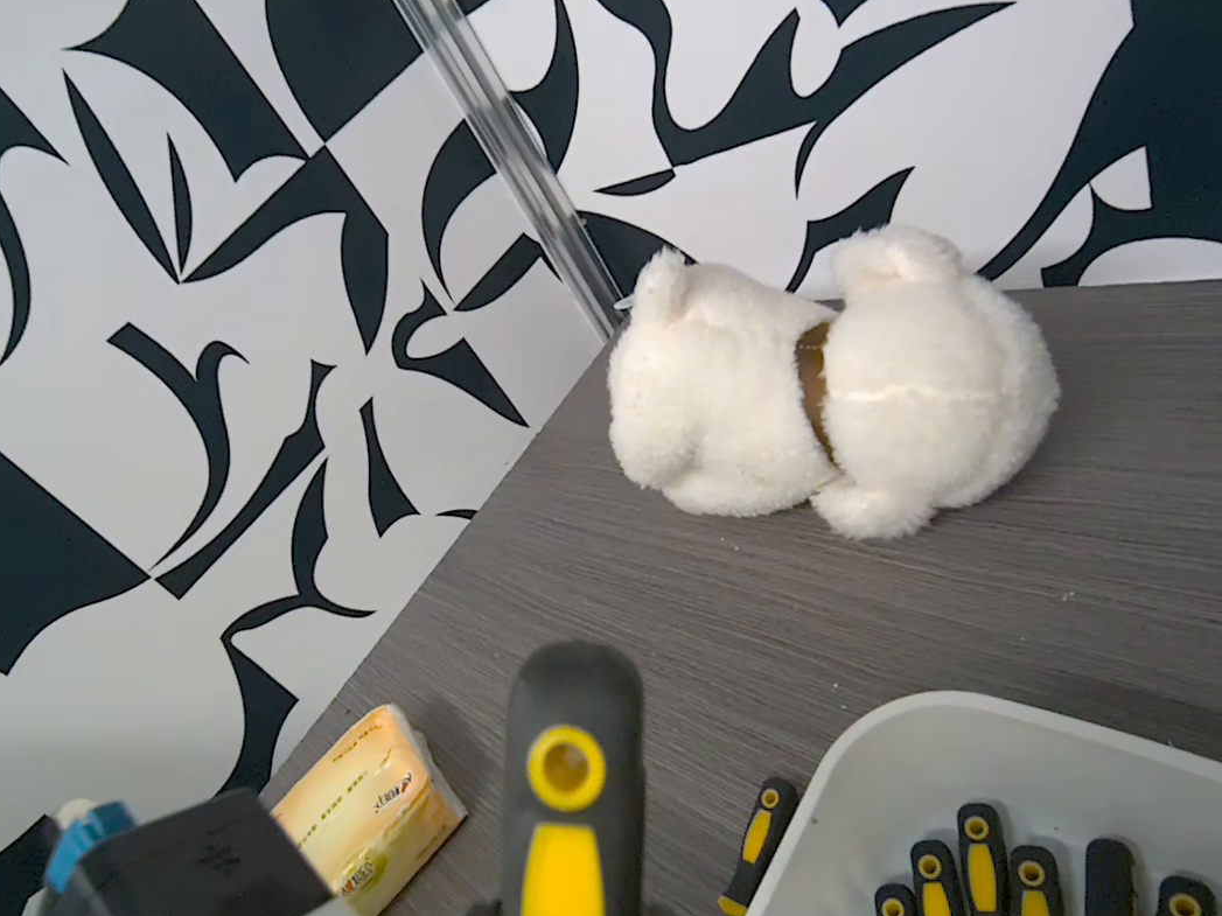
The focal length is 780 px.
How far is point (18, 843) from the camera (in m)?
0.577
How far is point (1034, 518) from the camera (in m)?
0.403
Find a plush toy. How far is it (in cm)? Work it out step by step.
Location: (877, 410)
Edge pixels: (611, 411), (1051, 365)
Span in the image = sqrt((1051 - 611)^2 + (411 - 365)^2) = 442 px
Real span ≈ 22.6 cm
Distance from the camera = focal length * real span / span in the image = 780 * 22.6 / 442 = 39.9 cm
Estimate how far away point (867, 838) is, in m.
0.318
